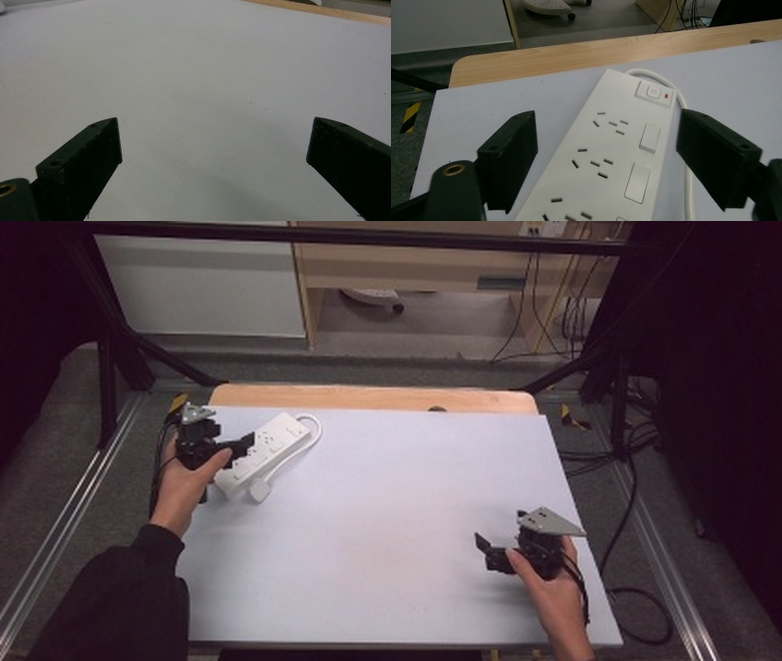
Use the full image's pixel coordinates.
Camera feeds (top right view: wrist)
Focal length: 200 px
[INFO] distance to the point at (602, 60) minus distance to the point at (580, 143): 6.0 in
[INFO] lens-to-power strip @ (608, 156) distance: 6.5 in
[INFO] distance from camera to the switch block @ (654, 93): 8.4 in
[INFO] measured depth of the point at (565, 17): 64.7 in
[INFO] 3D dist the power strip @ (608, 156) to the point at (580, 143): 1.0 in
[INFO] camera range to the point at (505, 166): 2.9 in
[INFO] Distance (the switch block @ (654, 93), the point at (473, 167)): 7.3 in
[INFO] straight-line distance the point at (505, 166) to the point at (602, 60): 10.9 in
